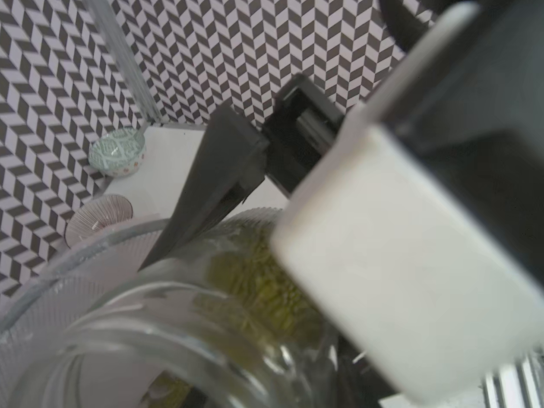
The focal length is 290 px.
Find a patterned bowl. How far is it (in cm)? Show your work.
Location: (117, 152)
Opposite edges: (112, 131), (121, 176)
Span in the image = √((121 − 112)² + (176 − 131)²) = 46 px
True span ≈ 8.9 cm
Depth = focal length × true span / span in the image = 290 × 8.9 / 46 = 56.1 cm
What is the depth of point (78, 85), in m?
0.529
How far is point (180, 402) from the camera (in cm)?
14.8
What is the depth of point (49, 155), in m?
0.492
